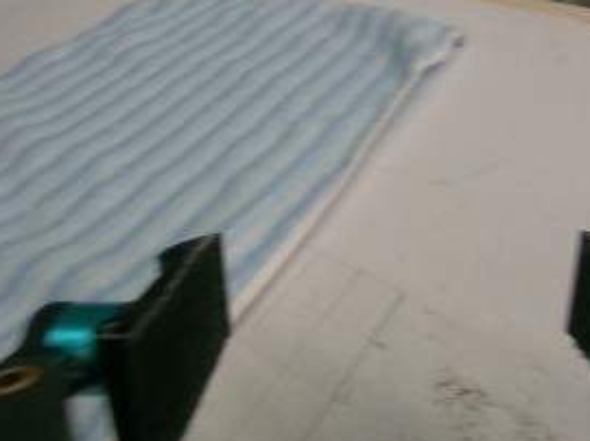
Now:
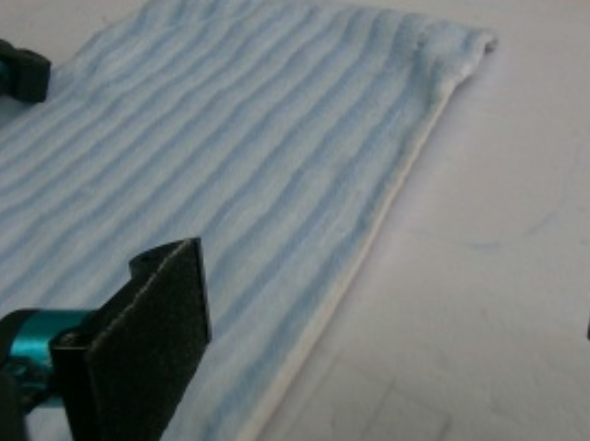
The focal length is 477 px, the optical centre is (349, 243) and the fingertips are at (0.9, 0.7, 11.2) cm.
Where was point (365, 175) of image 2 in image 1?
[349, 128]
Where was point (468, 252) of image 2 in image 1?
[428, 185]
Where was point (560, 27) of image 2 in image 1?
[518, 30]
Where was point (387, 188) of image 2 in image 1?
[367, 136]
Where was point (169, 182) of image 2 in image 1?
[186, 125]
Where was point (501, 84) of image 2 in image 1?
[466, 70]
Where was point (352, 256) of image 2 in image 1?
[335, 183]
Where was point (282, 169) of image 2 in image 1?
[281, 120]
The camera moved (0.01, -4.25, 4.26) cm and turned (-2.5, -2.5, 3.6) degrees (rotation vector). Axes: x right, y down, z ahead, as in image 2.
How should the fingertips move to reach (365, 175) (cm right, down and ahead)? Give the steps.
Same point in image 1: (349, 128)
Lens distortion: small
With the camera's turn undone = (349, 128) rotated by (2.5, 2.5, -3.6) degrees = (362, 105)
Parallax in y = 105 - 175 = -70 px
Pixels from centre = 105 - 243 = -138 px
Depth = (focal length * move down - pixels from centre * move ahead) / parallax = (477 * (-4.25) - (-138) * 4.26) / (-70) = (-2027.25 - (-587.88)) / (-70) = -1439.37 / (-70) = 20.6 cm
Right of the camera = (x - centre x) * depth / focal length = (365 - 349) * 20.6 / 477 = 0.7 cm
Down from the camera = (y - centre y) * depth / focal length = (175 - 243) * 20.6 / 477 = -2.9 cm
Offset = (right, down, depth) - fingertips = (0.7, -2.9, 20.6) - (0.9, 0.7, 11.2) = (-0.2, -3.6, 9.4) cm
Would closing now pinch that exact spot? no
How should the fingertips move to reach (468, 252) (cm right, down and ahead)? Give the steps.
Same point in image 1: (428, 185)
Lens distortion: small
With the camera's turn undone = (428, 185) rotated by (2.5, 2.5, -3.6) degrees = (446, 158)
Parallax in y = 158 - 252 = -94 px
Pixels from centre = 158 - 243 = -85 px
Depth = (focal length * move down - pixels from centre * move ahead) / parallax = (477 * (-4.25) - (-85) * 4.26) / (-94) = (-2027.25 - (-362.1)) / (-94) = -1665.15 / (-94) = 17.7 cm
Right of the camera = (x - centre x) * depth / focal length = (468 - 349) * 17.7 / 477 = 4.4 cm
Down from the camera = (y - centre y) * depth / focal length = (252 - 243) * 17.7 / 477 = 0.3 cm
Offset = (right, down, depth) - fingertips = (4.4, 0.3, 17.7) - (0.9, 0.7, 11.2) = (3.5, -0.4, 6.5) cm
Would closing now pinch that exact spot? no
